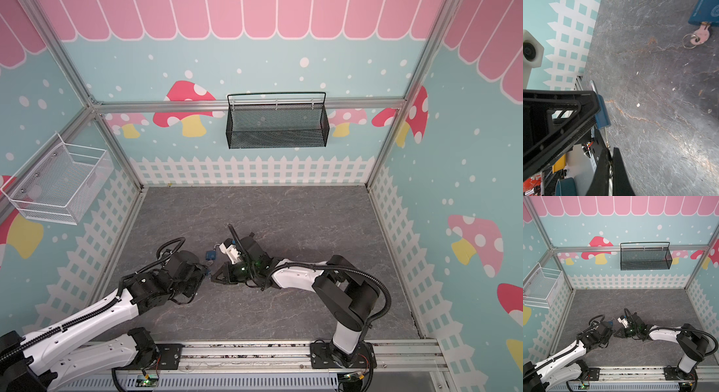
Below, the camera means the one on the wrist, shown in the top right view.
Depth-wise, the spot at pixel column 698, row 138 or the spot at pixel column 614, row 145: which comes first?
The spot at pixel column 698, row 138.
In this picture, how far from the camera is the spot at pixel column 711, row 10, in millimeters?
124 millimeters.
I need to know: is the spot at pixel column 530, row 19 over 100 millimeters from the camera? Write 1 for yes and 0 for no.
1
